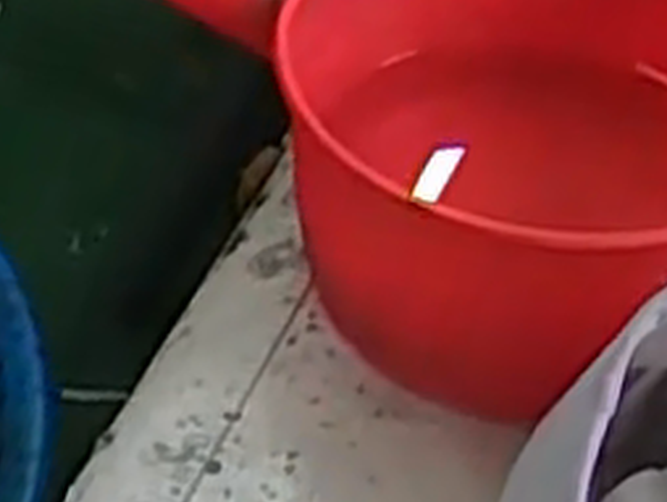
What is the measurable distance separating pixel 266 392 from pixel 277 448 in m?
0.026

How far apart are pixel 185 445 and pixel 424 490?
0.084 metres

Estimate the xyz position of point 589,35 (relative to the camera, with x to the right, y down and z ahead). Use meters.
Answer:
(0.099, -0.083, 0.660)

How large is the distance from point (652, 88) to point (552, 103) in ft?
0.128

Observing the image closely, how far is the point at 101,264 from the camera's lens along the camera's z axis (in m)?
1.707

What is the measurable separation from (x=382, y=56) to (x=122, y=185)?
1.149 m

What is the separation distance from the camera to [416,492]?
22.27 inches

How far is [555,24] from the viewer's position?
0.661 meters

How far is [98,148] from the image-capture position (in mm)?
1855

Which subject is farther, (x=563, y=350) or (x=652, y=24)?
(x=652, y=24)

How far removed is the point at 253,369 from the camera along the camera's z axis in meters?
0.609

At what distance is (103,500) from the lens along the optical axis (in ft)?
1.853

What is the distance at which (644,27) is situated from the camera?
65.2 cm

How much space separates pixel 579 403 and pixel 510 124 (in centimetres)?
18.7

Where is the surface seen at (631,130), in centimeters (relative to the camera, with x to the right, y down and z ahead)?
(11.7, -4.7, 67.0)

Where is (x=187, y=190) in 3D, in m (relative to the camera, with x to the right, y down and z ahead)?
(-0.154, -0.064, 1.798)

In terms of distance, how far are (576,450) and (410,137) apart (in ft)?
0.702

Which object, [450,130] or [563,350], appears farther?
[450,130]

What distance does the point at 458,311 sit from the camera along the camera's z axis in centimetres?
56.5

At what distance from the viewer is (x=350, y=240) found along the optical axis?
0.568 metres
